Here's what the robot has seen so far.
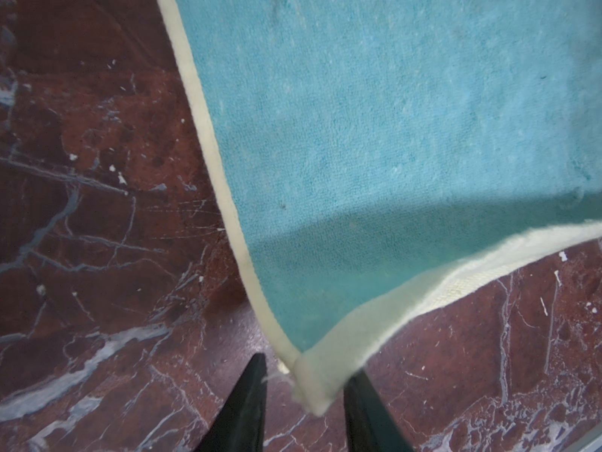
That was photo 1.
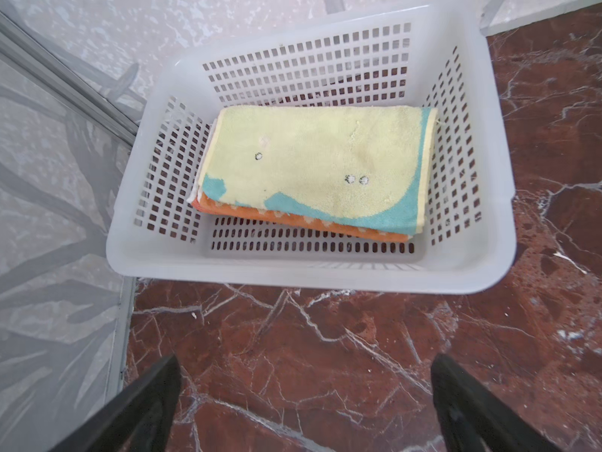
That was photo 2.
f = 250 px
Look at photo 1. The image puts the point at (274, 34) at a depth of 11.9 cm.
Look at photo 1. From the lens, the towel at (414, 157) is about 13.8 cm away.
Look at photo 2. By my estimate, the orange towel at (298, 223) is 29.8 cm from the camera.
